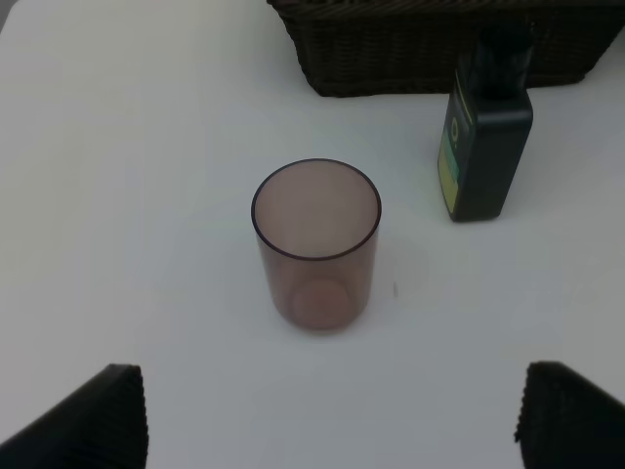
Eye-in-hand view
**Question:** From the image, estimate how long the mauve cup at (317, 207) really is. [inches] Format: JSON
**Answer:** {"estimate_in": 4.1}

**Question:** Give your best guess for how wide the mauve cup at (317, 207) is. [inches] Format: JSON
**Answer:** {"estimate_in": 2.4}

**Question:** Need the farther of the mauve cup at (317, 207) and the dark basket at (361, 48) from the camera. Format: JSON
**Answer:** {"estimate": "dark basket"}

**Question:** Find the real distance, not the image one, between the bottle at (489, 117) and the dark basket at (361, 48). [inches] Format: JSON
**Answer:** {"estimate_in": 5.8}

